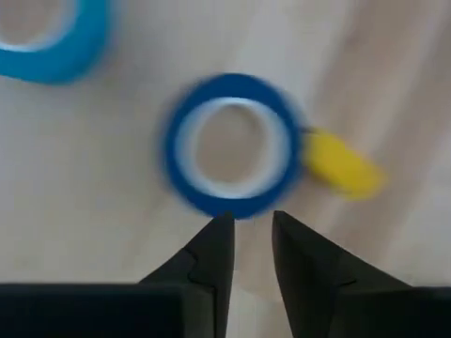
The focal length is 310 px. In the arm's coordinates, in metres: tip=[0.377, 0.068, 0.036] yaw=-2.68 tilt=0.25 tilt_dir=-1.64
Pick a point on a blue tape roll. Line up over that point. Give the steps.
Blue tape roll: pixel (231, 146)
Going straight down, the gripper lands at: (241, 205)
Gap right in the picture: about 0.000 m
Gap up in the picture: about 0.024 m
Picture right, in the arm's axes = (cos(yaw), sin(yaw)) = (cos(-2.68), sin(-2.68)) = (-0.895, -0.445)
Picture up, in the arm's axes = (-sin(yaw), cos(yaw)) = (0.445, -0.895)
Move = gap right * picture right + gap up * picture up = 0.000 * (-0.895, -0.445) + 0.024 * (0.445, -0.895) = (0.011, -0.021) m
Goal = tip + move = (0.377, 0.068) + (0.011, -0.021) = (0.388, 0.047) m
Distance to move = sqrt(0.011^2 + (-0.021)^2) = 0.024 m
Already lined up (within 0.02 m)? 0.024 >= 0.02, so no
